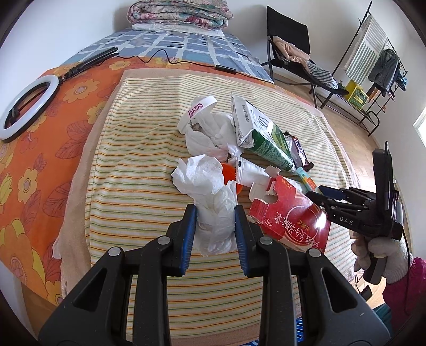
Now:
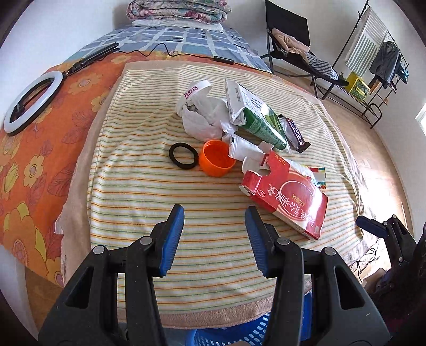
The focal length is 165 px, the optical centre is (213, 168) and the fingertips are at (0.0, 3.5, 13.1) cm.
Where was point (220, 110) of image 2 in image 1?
[226, 130]
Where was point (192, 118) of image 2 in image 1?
[197, 139]
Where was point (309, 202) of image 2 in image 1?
[314, 225]
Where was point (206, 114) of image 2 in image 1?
[212, 134]
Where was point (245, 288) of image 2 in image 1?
[250, 312]
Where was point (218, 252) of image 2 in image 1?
[224, 279]
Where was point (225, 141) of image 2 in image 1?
[230, 165]
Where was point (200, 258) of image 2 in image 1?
[207, 286]
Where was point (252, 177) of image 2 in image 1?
[260, 206]
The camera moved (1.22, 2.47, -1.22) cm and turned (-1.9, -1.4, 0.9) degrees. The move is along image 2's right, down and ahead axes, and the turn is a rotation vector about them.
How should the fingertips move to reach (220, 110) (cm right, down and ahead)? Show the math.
In image 1: (226, 130)
Lens distortion: too large to triangulate
Depth: about 21.8 cm
Right of the camera: about 1.0 cm
Down from the camera: about -8.0 cm
From the fingertips = (right, down, depth) - fingertips = (1.0, -8.0, 21.8) - (0.0, 3.5, 13.1) = (1.0, -11.5, 8.7) cm
Would the fingertips close on that exact spot? no
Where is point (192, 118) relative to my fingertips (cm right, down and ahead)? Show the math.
In image 1: (197, 139)
Lens distortion: too large to triangulate
Depth: about 22.0 cm
Right of the camera: about -2.9 cm
Down from the camera: about -6.9 cm
From the fingertips = (right, down, depth) - fingertips = (-2.9, -6.9, 22.0) - (0.0, 3.5, 13.1) = (-2.9, -10.4, 8.9) cm
Would the fingertips close on that exact spot? no
